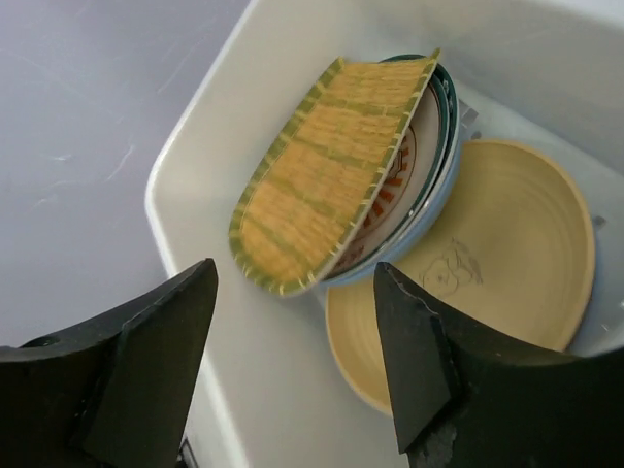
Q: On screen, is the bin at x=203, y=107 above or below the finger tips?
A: The bin at x=203, y=107 appears above the finger tips in the image.
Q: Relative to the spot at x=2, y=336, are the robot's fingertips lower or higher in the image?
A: In the image, the robot's fingertips appear higher than the spot at x=2, y=336.
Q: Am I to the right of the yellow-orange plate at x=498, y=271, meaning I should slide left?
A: no
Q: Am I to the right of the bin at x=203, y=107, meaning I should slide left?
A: yes
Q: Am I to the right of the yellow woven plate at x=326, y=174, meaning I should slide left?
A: no
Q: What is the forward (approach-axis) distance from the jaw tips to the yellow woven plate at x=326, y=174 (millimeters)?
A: Approximately 137 mm.
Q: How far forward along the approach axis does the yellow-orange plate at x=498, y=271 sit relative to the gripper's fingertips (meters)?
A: Estimated 0.060 m.
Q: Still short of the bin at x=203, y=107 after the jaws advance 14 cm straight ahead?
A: yes
